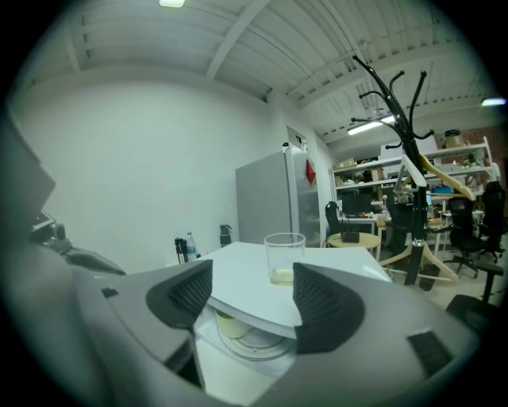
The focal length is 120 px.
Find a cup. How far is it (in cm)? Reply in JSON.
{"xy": [284, 248], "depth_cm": 17.1}
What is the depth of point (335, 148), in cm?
284.6
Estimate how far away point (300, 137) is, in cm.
156.8
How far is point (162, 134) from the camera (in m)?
0.76
